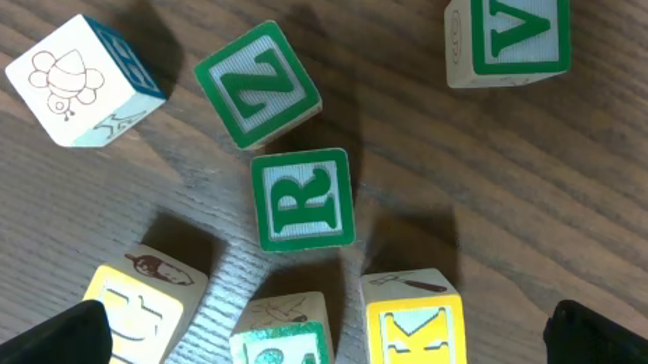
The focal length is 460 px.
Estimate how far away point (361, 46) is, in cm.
16.6
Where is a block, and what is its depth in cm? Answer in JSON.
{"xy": [87, 87], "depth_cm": 13.7}
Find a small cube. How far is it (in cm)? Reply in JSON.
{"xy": [148, 287], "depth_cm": 14.1}
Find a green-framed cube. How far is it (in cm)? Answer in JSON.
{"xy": [300, 180], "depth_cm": 13.8}
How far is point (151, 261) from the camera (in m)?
0.157
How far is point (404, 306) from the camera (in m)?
0.140
